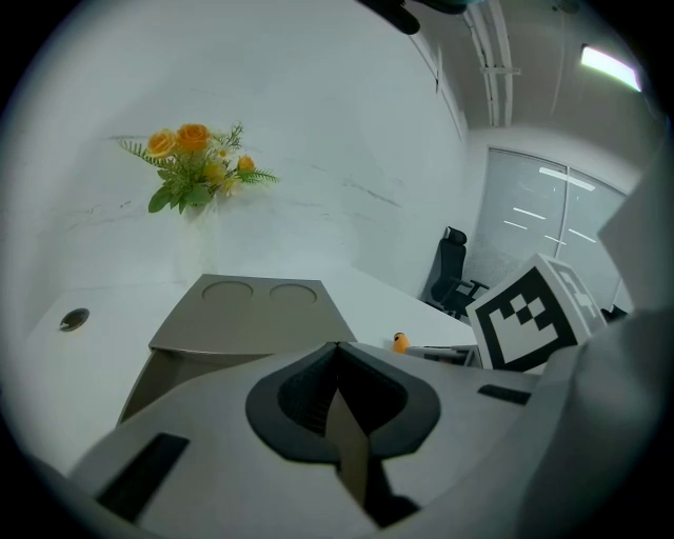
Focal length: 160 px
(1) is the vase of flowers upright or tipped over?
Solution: The vase is standing upright.
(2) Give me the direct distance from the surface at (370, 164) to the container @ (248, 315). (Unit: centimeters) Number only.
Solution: 59.2
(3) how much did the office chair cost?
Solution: Can't tell from the photo.
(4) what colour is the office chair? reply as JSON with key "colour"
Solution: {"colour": "black"}
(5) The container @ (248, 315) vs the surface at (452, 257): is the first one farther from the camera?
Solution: No.
